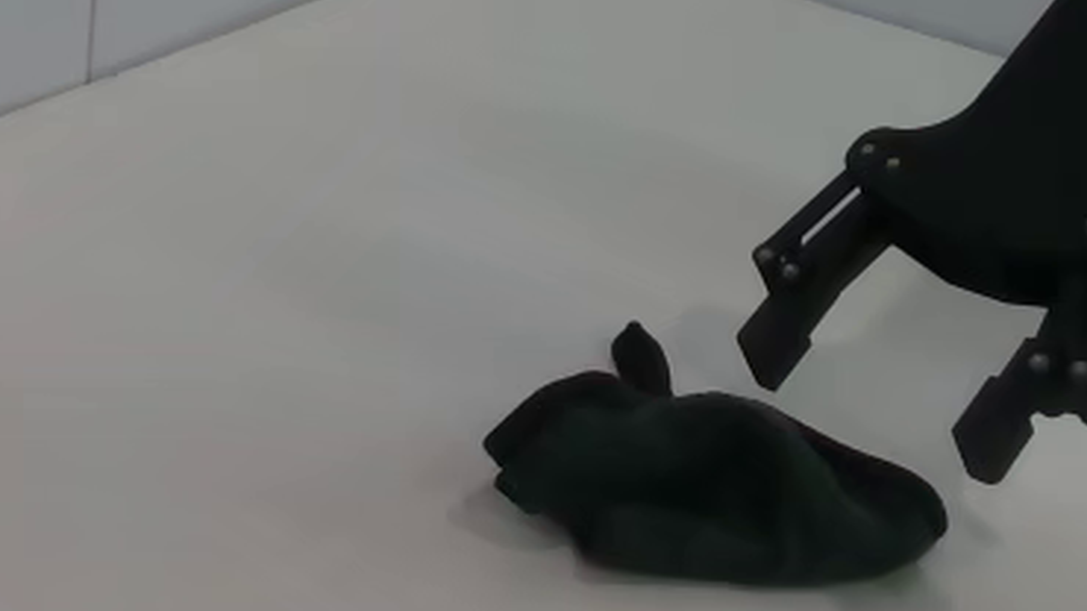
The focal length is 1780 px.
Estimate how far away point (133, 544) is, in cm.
47.4
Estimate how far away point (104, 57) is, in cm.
74.8
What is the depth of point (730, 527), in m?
0.498
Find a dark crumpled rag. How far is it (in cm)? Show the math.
Position in the image: (706, 492)
Opposite edges: (530, 398), (865, 580)
Span in the image = √((865 - 530)² + (580 - 398)²) = 381 px
Actual span ≈ 11.0 cm
Depth = focal length × actual span / span in the image = 1780 × 11.0 / 381 = 51.4 cm
